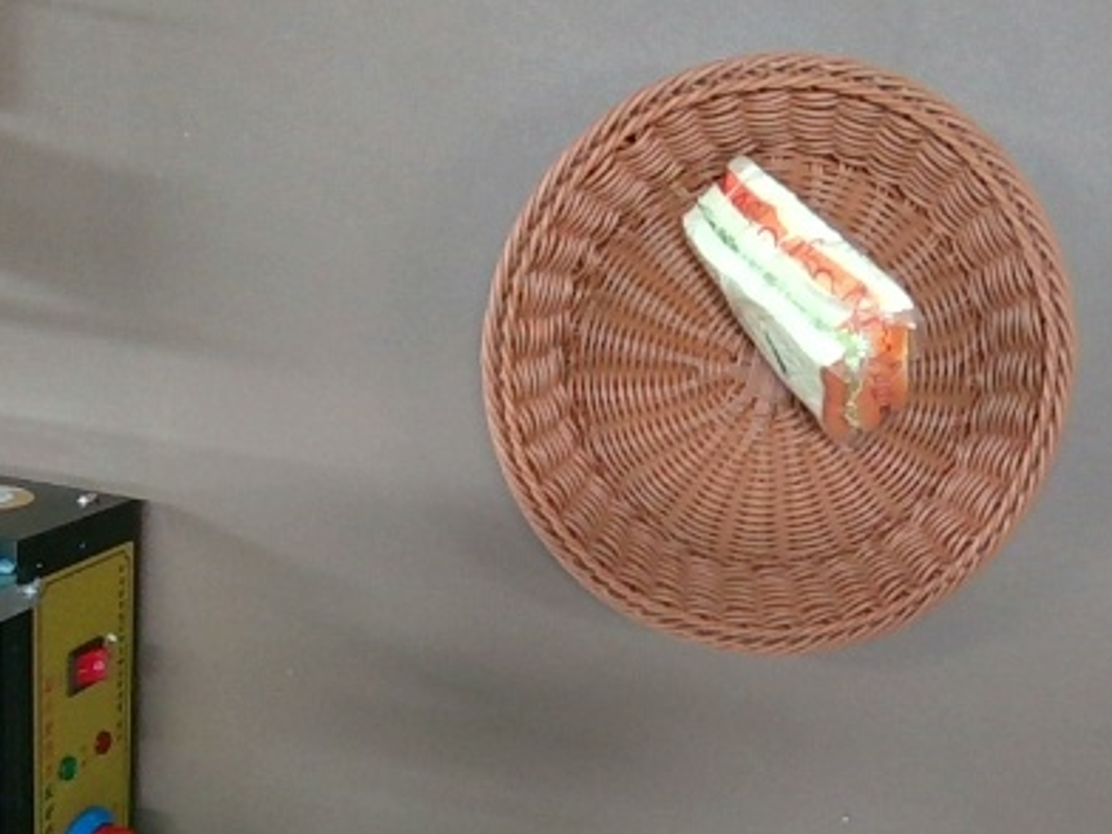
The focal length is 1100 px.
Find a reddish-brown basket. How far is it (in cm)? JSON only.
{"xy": [662, 460], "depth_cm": 60.7}
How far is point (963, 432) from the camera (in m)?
0.587
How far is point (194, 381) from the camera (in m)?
0.629
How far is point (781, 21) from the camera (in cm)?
55.9
